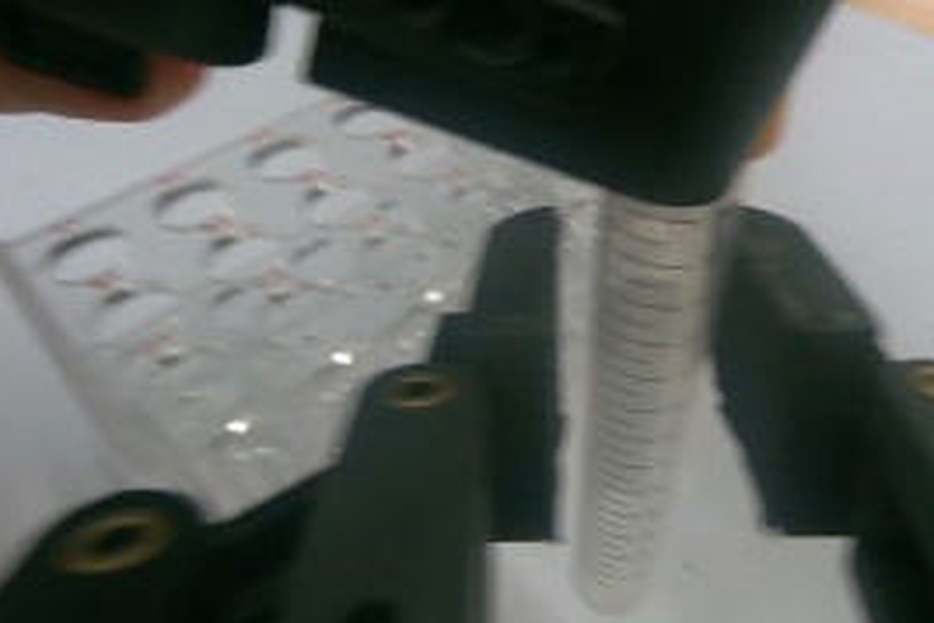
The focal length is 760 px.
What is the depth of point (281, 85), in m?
0.333
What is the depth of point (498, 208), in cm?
17.5
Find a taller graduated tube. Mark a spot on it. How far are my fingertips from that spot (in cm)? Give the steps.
Where the fingertips would meet: pixel (643, 323), depth ≈ 11.2 cm
Taller graduated tube: pixel (652, 264), depth ≈ 7.9 cm
Forward = object depth - fingertip depth = 7.9 - 11.2 = -3.3 cm
Right of the fingertips ≈ -0.2 cm
Down from the fingertips ≈ -0.8 cm
Distance = √(forward² + right² + down²) = √((-3.3)² + (-0.2)² + (-0.8)²) = 3.4 cm
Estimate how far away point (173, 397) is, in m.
0.138
